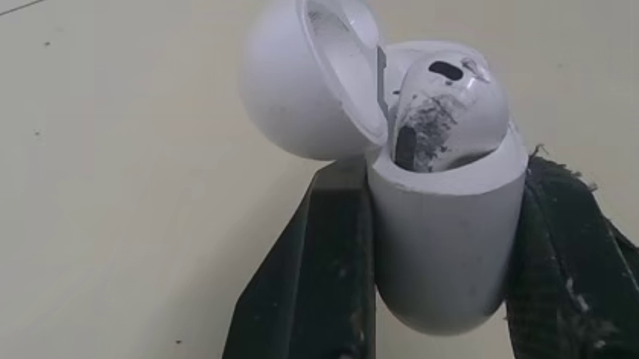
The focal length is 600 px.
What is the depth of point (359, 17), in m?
0.08
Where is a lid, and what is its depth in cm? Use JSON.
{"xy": [314, 57], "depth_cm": 6.9}
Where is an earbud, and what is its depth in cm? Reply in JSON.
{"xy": [452, 117], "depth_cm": 7.1}
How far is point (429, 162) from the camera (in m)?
0.07
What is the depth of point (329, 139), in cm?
7.4
